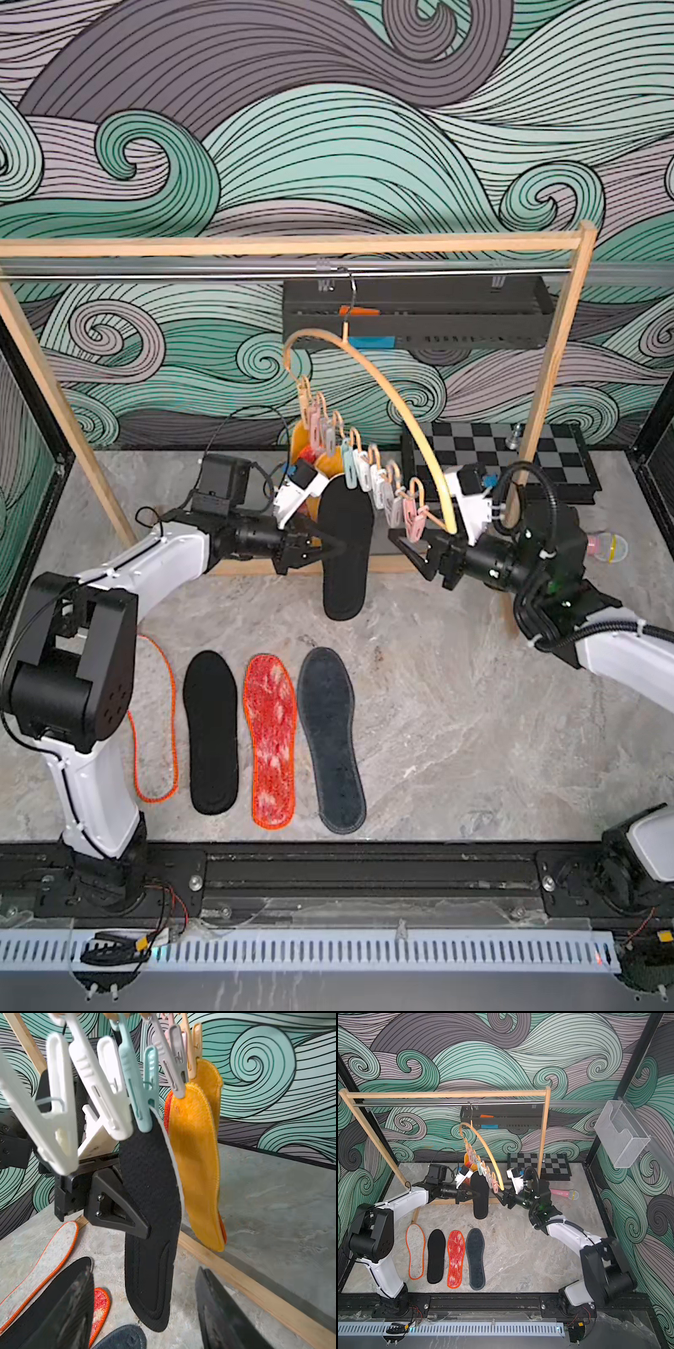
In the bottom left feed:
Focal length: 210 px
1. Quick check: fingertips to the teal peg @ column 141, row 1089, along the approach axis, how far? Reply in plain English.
The teal peg @ column 141, row 1089 is 95 millimeters ahead.
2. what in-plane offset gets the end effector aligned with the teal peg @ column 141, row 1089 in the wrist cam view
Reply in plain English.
About 1 millimeter left and 73 millimeters up.
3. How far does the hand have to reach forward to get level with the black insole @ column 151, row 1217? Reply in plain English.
Around 94 millimeters forward.
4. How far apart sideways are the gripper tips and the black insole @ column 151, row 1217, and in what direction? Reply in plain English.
8 millimeters right, roughly.
